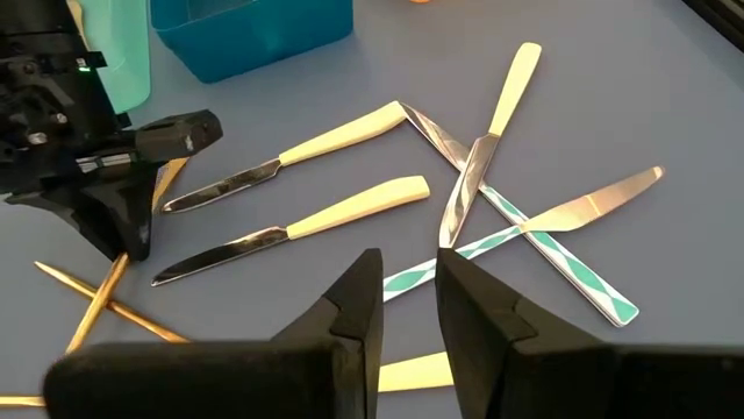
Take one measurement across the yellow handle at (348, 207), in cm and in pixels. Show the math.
Actual size ~ 10.8 cm
Edge pixels: (286, 228), (425, 183)
Size in the image = sqrt((425 - 286)**2 + (228 - 183)**2) = 146 px
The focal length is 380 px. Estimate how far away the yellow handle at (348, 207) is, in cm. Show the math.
Depth = focal length * actual size / size in the image = 380 * 10.8 / 146 = 28.1 cm
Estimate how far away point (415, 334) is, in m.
0.239
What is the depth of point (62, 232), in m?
0.314
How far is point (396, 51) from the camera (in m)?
0.367
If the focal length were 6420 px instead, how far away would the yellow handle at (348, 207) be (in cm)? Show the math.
Depth = focal length * actual size / size in the image = 6420 * 10.8 / 146 = 474.9 cm
